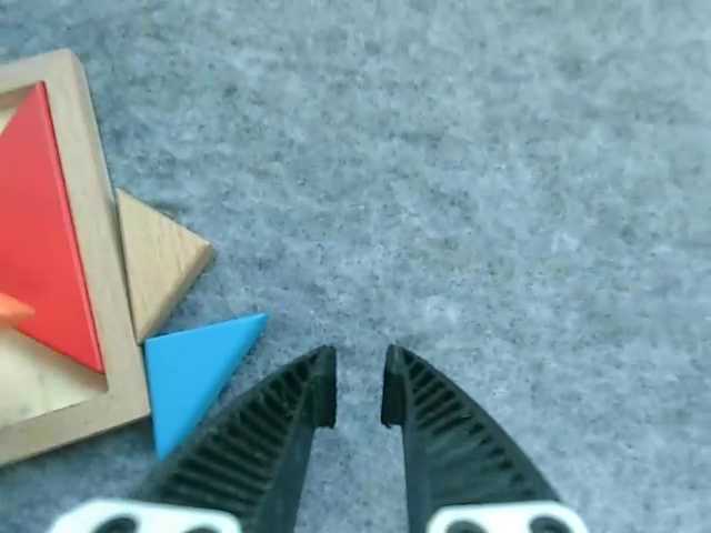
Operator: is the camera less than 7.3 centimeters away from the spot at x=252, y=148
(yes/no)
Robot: no
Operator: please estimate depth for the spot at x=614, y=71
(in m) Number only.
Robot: 0.169
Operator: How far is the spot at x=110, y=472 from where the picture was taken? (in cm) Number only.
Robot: 13.7
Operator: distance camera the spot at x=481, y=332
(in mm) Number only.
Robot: 147
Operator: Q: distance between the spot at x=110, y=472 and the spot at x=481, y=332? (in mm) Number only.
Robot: 110
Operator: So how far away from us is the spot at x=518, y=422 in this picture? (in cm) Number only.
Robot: 14.1
